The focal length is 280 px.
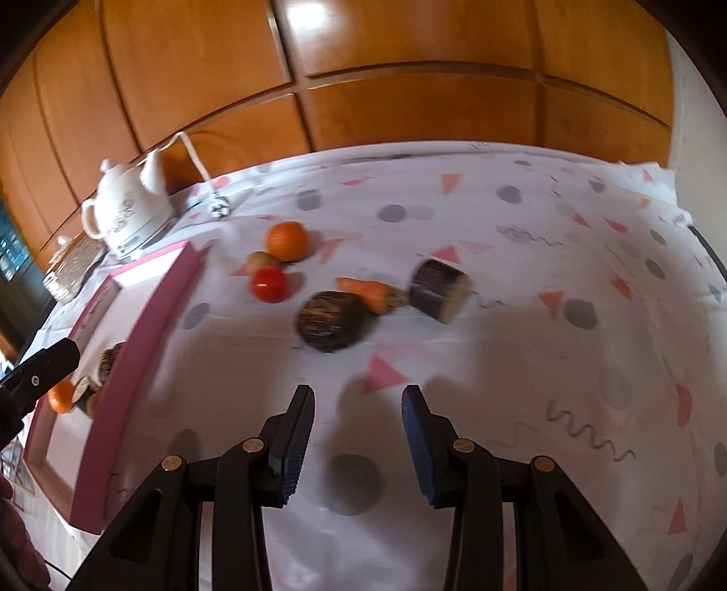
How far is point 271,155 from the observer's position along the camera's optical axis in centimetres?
41.6

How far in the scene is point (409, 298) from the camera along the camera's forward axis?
17.2cm

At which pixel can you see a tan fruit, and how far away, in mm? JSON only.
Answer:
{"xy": [260, 262], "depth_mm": 223}

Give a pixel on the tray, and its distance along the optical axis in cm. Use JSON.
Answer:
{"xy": [136, 328], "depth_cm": 17.8}

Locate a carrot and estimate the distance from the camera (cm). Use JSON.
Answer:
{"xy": [370, 292], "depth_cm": 18.0}

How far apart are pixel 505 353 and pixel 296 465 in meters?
0.132

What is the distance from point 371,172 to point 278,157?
0.188m

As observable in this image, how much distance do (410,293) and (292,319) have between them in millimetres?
85

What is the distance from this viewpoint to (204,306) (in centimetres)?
22.2

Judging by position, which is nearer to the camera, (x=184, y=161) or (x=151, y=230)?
(x=151, y=230)

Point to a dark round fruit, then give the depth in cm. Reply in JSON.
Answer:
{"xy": [332, 321], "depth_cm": 16.2}

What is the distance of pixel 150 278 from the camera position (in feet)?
0.942

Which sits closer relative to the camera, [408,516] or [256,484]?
[256,484]

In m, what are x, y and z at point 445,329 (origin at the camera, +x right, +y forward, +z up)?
(0.056, 0.170, -0.008)

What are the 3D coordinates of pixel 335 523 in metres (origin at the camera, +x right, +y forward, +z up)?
(-0.010, 0.102, -0.095)

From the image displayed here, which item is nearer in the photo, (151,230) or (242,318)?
(242,318)

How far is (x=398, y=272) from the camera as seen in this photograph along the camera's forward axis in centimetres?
21.4

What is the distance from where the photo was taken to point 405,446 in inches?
4.92

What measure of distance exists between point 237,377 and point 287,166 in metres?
0.365

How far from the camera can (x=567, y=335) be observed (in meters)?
0.147

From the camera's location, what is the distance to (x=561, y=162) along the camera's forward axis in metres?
0.313

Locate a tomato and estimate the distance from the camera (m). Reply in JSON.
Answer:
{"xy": [269, 284], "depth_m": 0.201}
